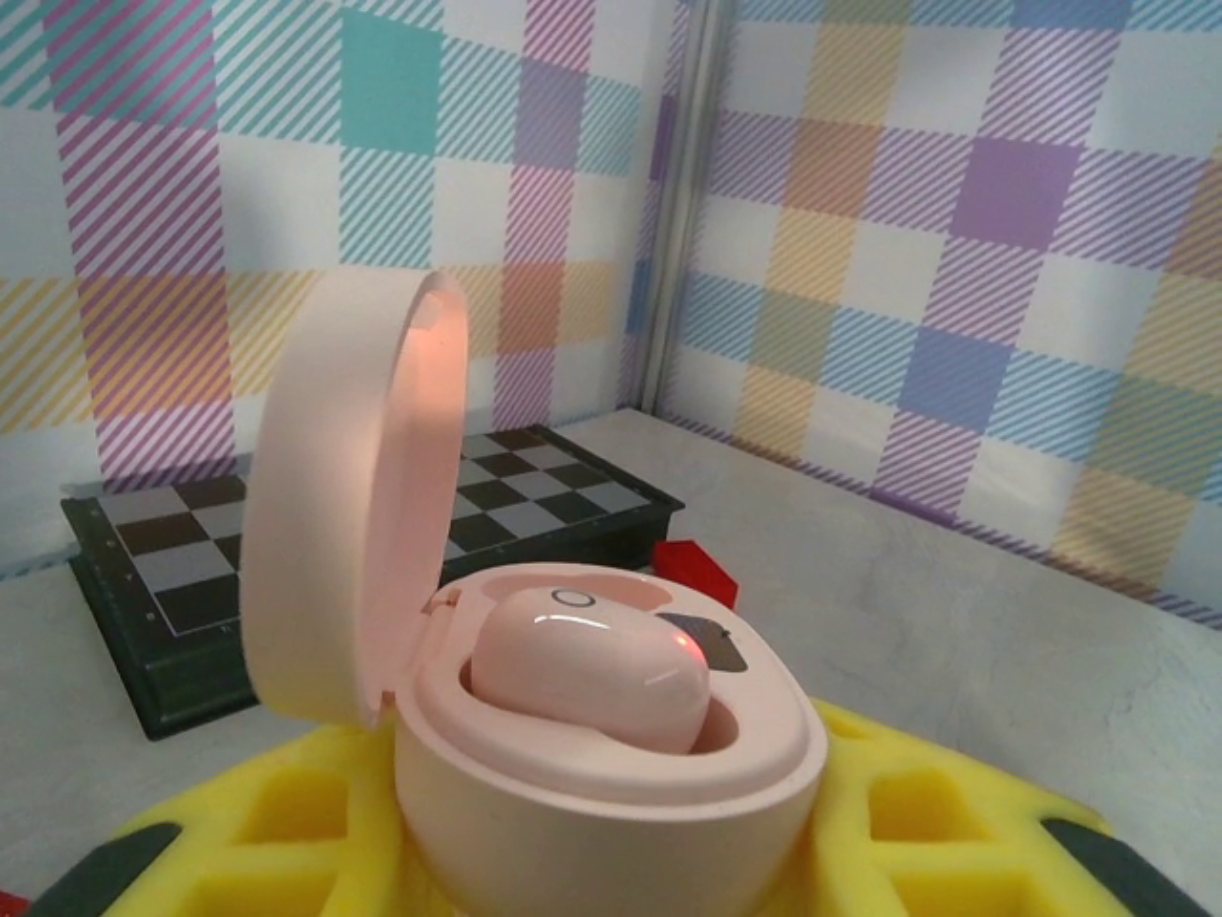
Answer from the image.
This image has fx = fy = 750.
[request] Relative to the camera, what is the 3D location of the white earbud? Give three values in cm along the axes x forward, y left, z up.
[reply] (6.2, 0.2, -1.6)
